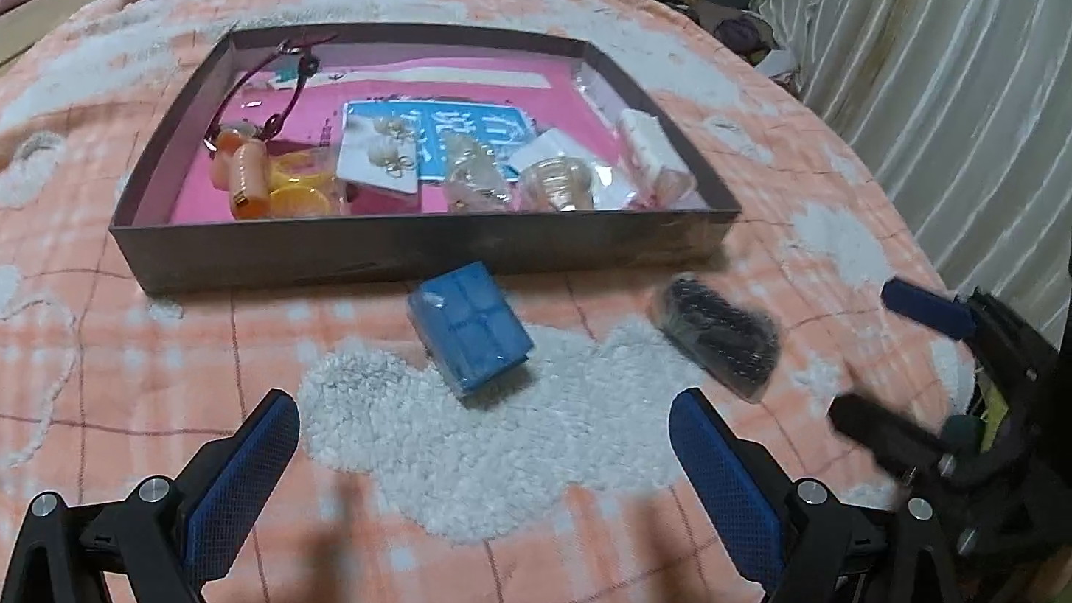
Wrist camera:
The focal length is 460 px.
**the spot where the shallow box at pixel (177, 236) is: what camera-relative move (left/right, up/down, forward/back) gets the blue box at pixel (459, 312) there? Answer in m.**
left by 0.108 meters; up by 0.028 meters; back by 0.019 meters

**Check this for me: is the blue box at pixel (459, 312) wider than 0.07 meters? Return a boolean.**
false

